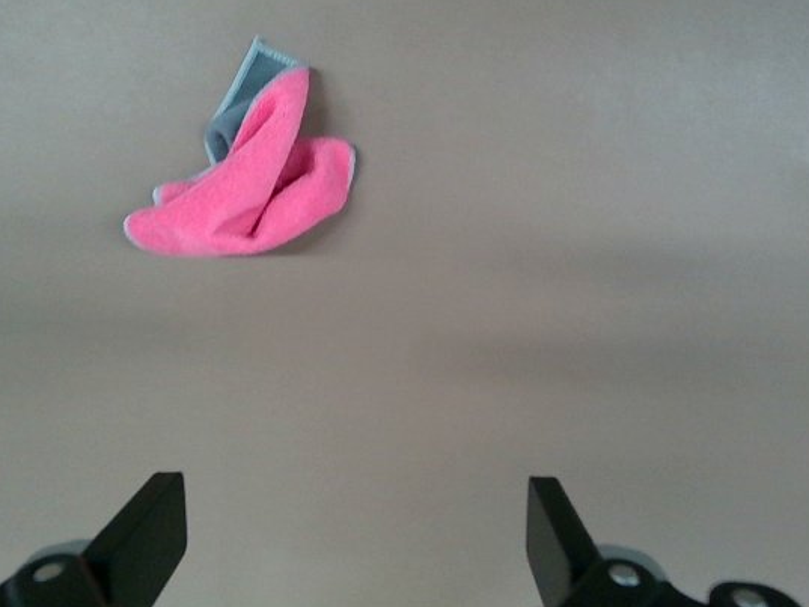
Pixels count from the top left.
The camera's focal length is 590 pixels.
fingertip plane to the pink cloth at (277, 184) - 11.7 in.
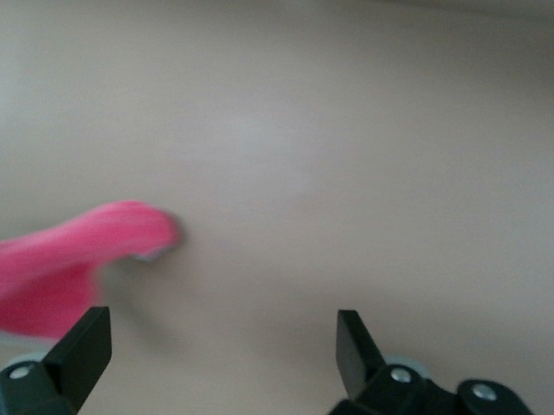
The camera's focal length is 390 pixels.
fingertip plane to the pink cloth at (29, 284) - 9.3 in.
